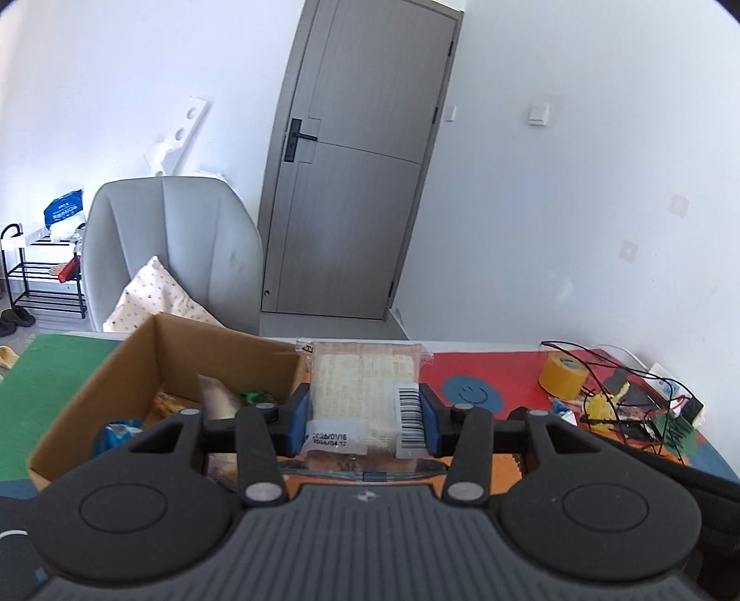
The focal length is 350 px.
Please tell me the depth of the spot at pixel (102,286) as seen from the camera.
That's 0.54 meters.
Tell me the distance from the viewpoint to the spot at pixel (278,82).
About 1.34 meters from the camera.
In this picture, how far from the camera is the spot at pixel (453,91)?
The spot at pixel (453,91) sits about 1.48 meters away.
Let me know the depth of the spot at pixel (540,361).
0.57 meters from the camera.
